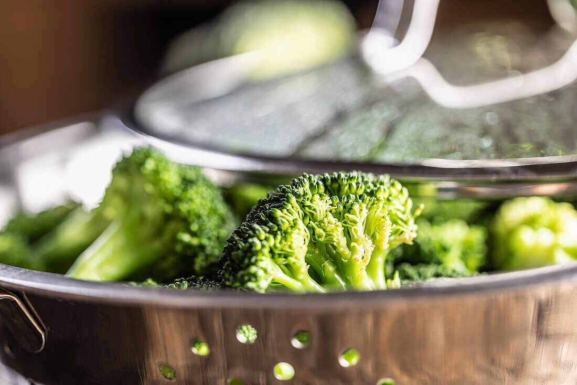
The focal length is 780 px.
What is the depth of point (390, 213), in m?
0.202
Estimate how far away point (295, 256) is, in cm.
19.2
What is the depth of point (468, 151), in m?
0.243
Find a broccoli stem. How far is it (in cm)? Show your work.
Position in the image: (119, 251)
Opposite edges: (70, 276), (155, 227)
Size in pixels = sqrt((155 - 70)^2 + (276 - 227)^2) = 98 px
True size: about 3.0 cm
Distance from the camera = focal length * true size / size in pixels = 780 * 3.0 / 98 = 23.9 cm
